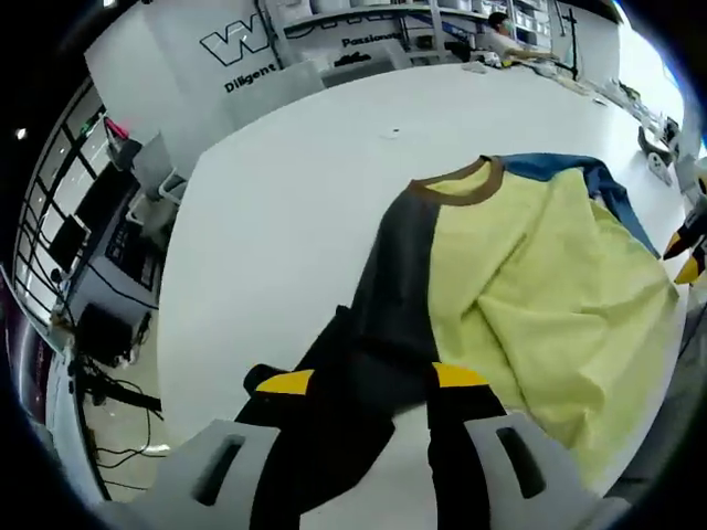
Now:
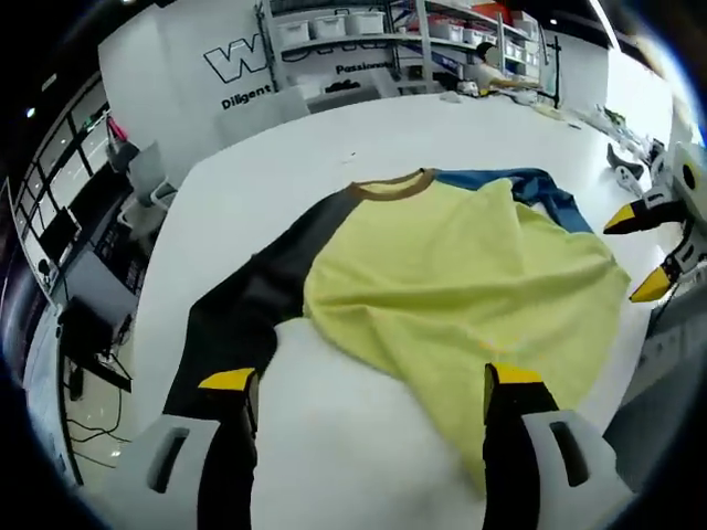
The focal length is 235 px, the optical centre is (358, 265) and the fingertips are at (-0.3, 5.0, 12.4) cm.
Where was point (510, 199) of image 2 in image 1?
[586, 194]
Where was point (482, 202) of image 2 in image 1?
[560, 199]
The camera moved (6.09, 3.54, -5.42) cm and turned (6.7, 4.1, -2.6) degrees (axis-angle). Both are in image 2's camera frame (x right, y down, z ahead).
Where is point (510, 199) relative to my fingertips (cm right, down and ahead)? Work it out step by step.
Same point in image 1: (586, 194)
Lens distortion: too large to triangulate
Estimated depth ≈ 24.0 cm
Right of the camera ≈ 19.0 cm
Down from the camera ≈ -8.3 cm
From the fingertips = (right, down, depth) - fingertips = (19.0, -8.3, 24.0) - (-0.3, 5.0, 12.4) = (19.3, -13.3, 11.6) cm
Would the fingertips close on that exact spot? no
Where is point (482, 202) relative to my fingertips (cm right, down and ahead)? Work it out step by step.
Same point in image 1: (560, 199)
Lens distortion: too large to triangulate
Estimated depth ≈ 26.0 cm
Right of the camera ≈ 15.6 cm
Down from the camera ≈ -7.9 cm
From the fingertips = (right, down, depth) - fingertips = (15.6, -7.9, 26.0) - (-0.3, 5.0, 12.4) = (15.9, -12.9, 13.6) cm
Would the fingertips close on that exact spot? no
